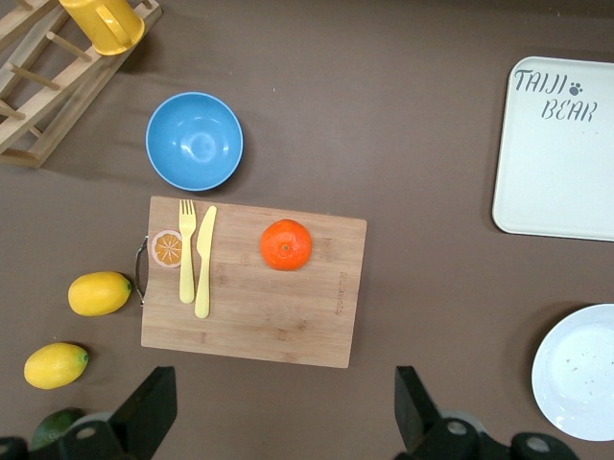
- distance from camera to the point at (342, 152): 22.4 in
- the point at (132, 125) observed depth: 22.2 in
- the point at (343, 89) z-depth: 22.1 in
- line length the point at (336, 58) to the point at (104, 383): 24.8 in
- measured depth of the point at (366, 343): 23.4 in
